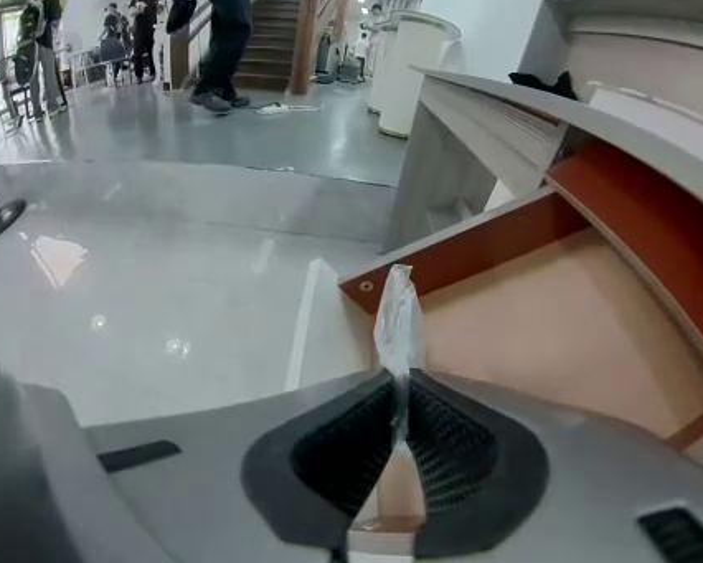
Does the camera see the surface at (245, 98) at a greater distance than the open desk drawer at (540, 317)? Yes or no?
yes
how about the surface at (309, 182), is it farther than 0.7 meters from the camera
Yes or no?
yes
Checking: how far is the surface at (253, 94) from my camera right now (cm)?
approx. 197.9 centimeters
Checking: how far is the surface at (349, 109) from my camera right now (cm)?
approx. 189.5 centimeters
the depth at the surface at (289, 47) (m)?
approx. 2.224 meters
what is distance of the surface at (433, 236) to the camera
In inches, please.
approx. 7.6 inches
